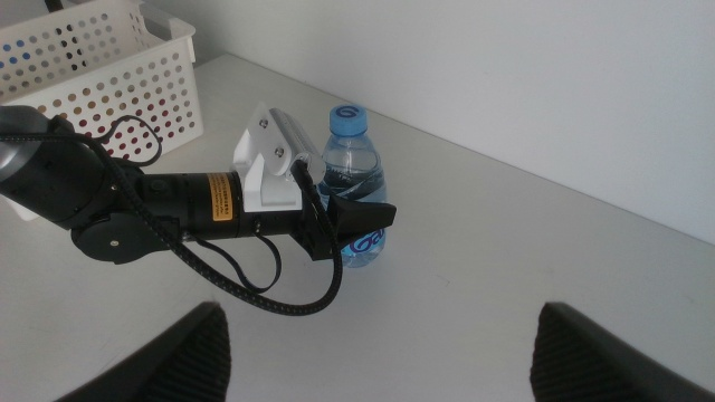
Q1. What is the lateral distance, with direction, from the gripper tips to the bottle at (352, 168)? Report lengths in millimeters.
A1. left by 12 mm

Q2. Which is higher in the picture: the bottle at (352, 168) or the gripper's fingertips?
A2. the bottle at (352, 168)

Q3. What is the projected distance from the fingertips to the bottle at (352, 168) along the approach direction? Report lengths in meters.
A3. 0.313 m

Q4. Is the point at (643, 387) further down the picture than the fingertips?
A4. yes

